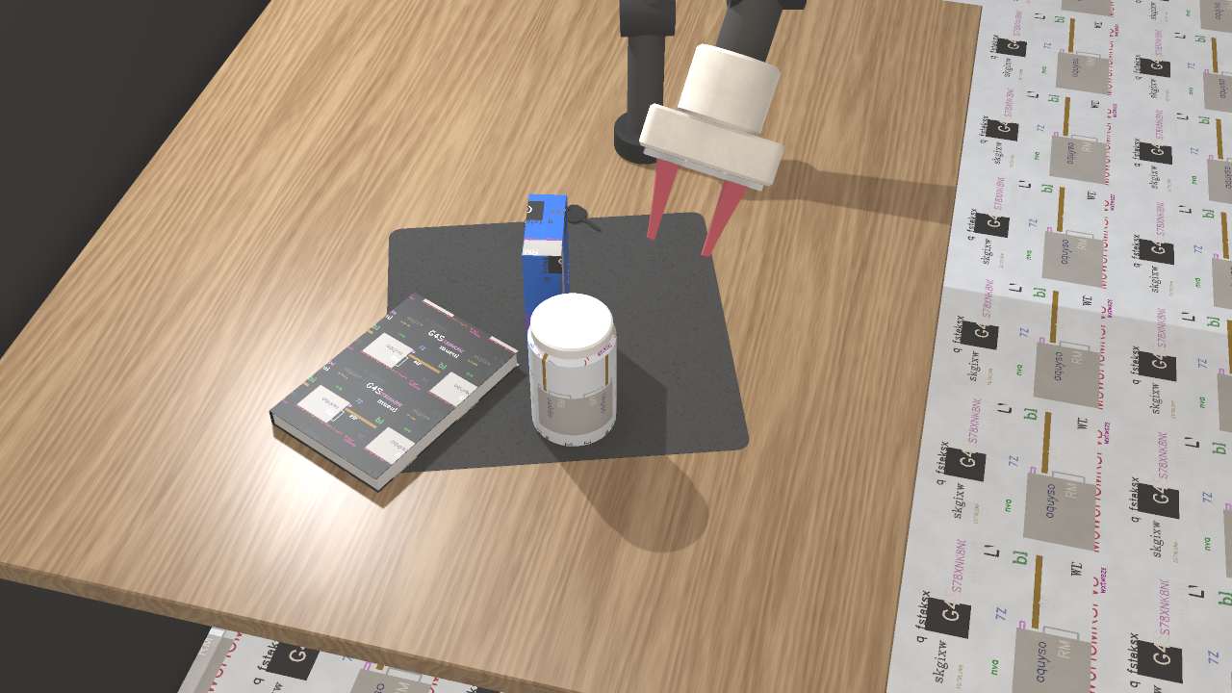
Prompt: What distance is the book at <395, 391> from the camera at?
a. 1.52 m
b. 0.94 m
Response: a

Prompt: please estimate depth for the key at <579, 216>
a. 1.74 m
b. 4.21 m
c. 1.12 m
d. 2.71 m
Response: a

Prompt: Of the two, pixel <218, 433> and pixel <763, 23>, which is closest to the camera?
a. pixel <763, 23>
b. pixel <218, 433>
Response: a

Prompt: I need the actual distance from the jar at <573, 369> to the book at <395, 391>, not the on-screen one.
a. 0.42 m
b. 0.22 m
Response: b

